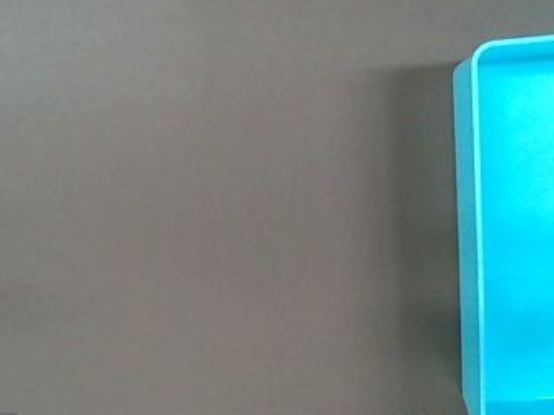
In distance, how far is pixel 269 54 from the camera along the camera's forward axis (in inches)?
20.70

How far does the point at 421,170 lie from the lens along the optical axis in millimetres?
538

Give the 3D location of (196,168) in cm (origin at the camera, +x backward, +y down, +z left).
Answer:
(-54.6, -3.4, 7.0)

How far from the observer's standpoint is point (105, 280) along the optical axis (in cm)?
56.9

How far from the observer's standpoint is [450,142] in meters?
0.533

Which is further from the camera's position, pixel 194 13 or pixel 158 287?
pixel 158 287

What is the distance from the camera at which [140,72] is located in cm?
53.3

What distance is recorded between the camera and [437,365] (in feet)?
1.867

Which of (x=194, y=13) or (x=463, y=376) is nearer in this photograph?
(x=194, y=13)

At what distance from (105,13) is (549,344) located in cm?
47.9

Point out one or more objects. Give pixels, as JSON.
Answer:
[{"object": "bin", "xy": [468, 300]}]

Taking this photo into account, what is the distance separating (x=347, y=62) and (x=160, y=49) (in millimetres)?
158

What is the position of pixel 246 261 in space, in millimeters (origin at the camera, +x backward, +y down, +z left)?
(-559, 47, 27)

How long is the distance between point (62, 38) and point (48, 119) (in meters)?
0.072

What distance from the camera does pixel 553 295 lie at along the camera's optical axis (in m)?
0.553

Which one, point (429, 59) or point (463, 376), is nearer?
point (429, 59)

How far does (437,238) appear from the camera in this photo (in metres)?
0.548

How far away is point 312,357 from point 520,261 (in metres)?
0.200
